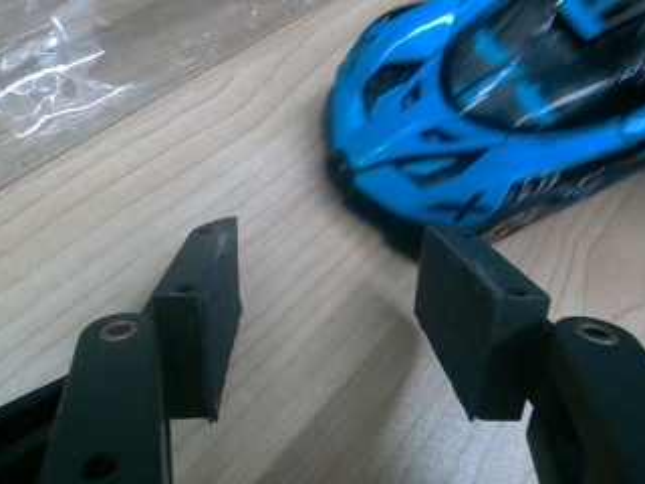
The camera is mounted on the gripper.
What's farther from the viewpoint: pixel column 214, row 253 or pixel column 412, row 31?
pixel column 412, row 31

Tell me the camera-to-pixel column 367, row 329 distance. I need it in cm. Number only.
11.1

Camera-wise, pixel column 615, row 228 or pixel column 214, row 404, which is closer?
pixel column 214, row 404

